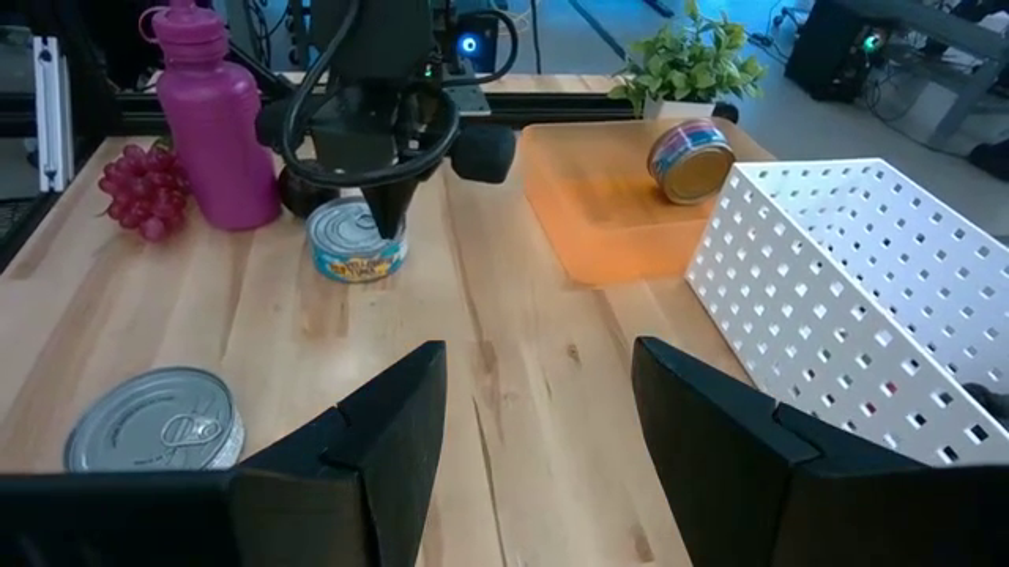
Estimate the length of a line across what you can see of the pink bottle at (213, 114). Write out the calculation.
Real span ≈ 7.2 cm
Edge pixels: (171, 128), (260, 99)
Apparent span = √((260 − 171)² + (128 − 99)²) = 94 px
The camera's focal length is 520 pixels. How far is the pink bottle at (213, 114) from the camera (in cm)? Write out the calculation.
Depth = focal length × real span ÷ apparent span = 520 × 7.2 ÷ 94 = 39.8 cm
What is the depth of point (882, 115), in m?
2.924
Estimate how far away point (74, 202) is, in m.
0.484
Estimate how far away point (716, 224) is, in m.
0.424
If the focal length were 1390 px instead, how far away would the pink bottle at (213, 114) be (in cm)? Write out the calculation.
Depth = focal length × real span ÷ apparent span = 1390 × 7.2 ÷ 94 = 106.5 cm
